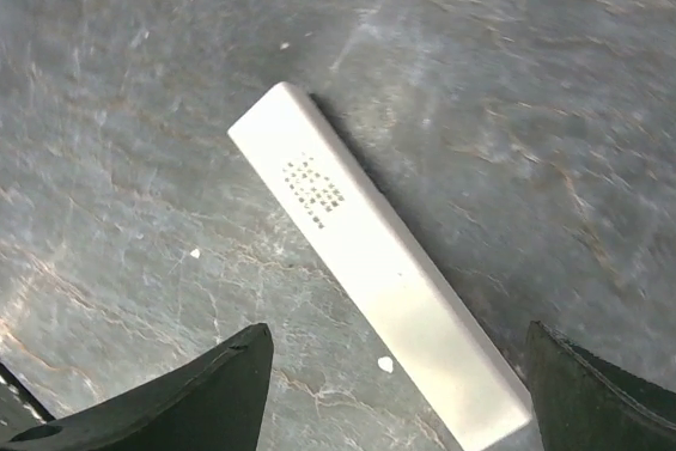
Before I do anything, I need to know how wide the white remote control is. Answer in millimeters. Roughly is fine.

About 32 millimeters.

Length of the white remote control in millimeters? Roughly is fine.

close to 150 millimeters

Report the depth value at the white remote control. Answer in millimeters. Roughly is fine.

Its depth is about 186 millimeters.

